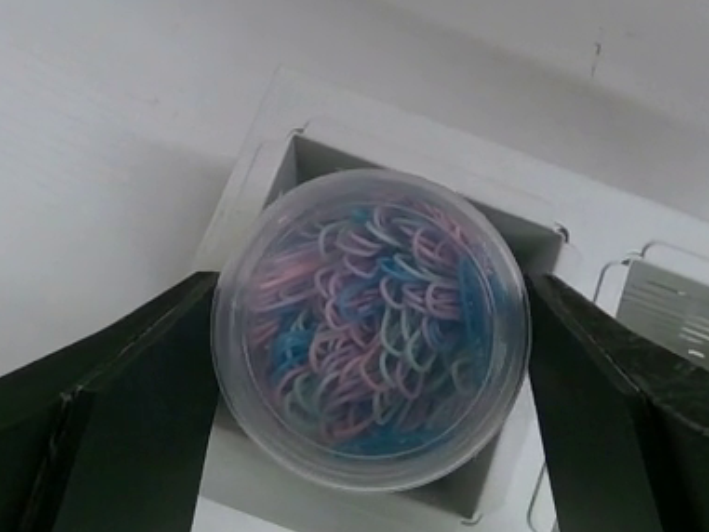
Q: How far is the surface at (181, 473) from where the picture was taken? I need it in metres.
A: Approx. 0.124 metres
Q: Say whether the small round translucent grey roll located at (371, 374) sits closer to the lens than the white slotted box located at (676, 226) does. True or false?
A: True
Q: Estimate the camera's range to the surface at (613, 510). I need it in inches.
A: Approx. 3.5 inches
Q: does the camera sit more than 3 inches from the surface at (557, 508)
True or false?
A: True
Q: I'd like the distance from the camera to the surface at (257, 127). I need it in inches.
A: Approx. 7.4 inches
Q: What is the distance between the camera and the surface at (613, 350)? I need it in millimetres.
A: Approx. 98 millimetres
